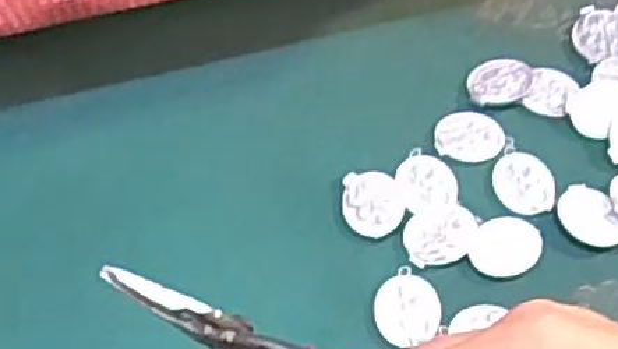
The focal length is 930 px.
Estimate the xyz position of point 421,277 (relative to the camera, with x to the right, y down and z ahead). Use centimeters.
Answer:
(3.8, 3.4, 30.7)

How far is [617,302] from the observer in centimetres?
30.2

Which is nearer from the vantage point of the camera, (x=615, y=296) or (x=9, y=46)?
(x=615, y=296)

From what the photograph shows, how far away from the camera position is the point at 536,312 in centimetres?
22.1

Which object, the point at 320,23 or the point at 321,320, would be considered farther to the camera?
the point at 320,23

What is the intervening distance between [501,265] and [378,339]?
0.05 metres

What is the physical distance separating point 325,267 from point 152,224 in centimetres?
6.2

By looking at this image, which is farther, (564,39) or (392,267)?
(564,39)

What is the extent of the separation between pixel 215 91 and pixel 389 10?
7.8 cm

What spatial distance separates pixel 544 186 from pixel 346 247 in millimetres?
74

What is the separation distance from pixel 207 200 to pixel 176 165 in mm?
18

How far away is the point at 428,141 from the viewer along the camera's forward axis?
1.101ft

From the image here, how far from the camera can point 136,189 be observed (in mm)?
329

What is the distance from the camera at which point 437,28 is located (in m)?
0.36

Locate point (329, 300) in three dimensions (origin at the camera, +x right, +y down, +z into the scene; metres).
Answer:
(0.007, 0.042, 0.307)

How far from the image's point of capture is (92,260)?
315 millimetres

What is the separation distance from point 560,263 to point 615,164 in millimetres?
46

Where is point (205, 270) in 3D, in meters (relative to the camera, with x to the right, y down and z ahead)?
(-0.035, 0.032, 0.314)

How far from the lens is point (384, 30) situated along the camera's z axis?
0.37 meters

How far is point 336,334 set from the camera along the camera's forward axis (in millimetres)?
300

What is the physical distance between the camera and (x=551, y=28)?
36.1 cm
